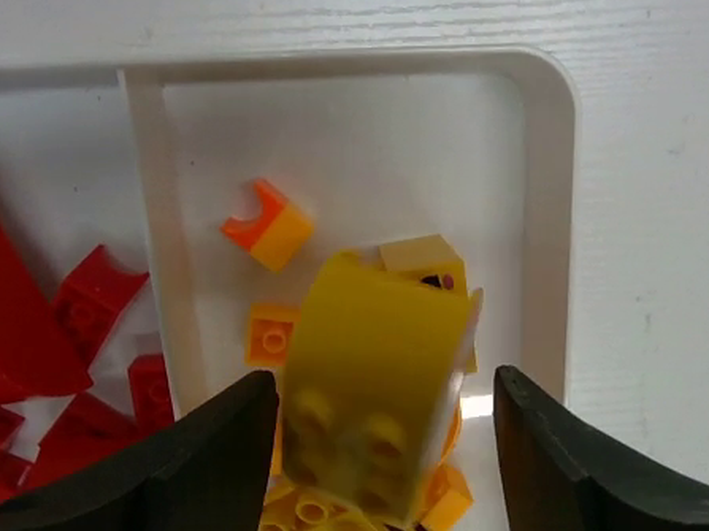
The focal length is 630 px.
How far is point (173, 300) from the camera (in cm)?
17.7
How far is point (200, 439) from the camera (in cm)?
9.9
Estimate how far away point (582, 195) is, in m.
0.192
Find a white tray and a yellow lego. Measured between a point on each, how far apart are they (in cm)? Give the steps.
White tray: at (451, 145), depth: about 18.1 cm
Yellow lego: at (379, 351), depth: about 13.1 cm
Gap in the image plane: about 5.8 cm
Depth gap = 18.1 - 13.1 = 5.0 cm
Straight-line distance = sqrt(gap in the image plane^2 + depth gap^2) = sqrt(5.8^2 + 5.0^2) = 7.7 cm
